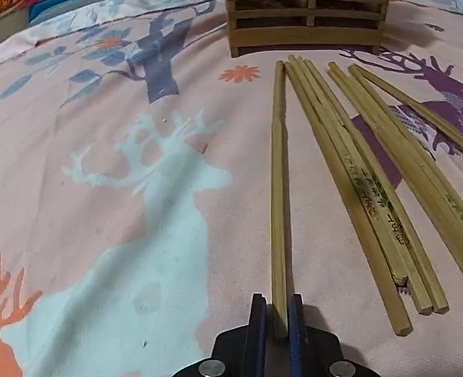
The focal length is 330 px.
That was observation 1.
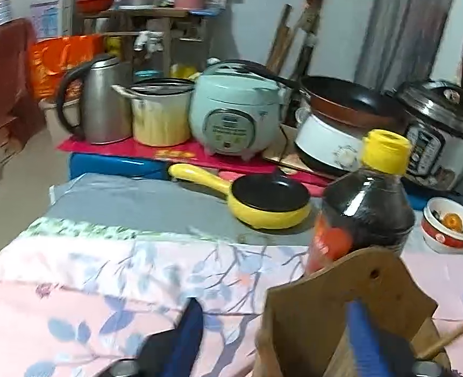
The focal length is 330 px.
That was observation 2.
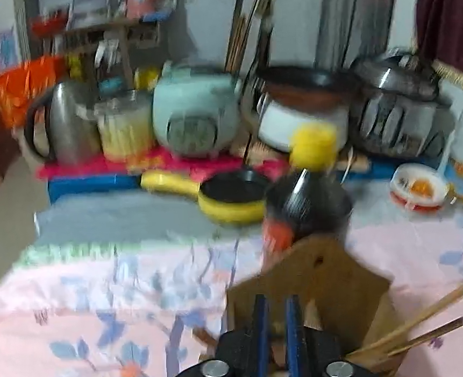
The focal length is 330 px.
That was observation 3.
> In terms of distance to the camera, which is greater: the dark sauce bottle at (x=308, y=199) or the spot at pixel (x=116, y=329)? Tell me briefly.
Farther: the spot at pixel (x=116, y=329)
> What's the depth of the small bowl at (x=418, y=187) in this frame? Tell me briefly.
599 mm or so.
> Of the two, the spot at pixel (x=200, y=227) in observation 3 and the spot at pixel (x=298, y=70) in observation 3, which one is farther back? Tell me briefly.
The spot at pixel (x=298, y=70) in observation 3 is the more distant one.
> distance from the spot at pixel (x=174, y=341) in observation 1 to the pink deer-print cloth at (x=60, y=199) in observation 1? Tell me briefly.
105 mm
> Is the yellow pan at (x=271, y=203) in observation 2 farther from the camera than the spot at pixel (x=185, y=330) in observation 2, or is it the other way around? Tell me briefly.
The yellow pan at (x=271, y=203) in observation 2 is farther.
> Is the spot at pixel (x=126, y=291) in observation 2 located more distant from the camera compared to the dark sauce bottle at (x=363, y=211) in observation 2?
Yes.
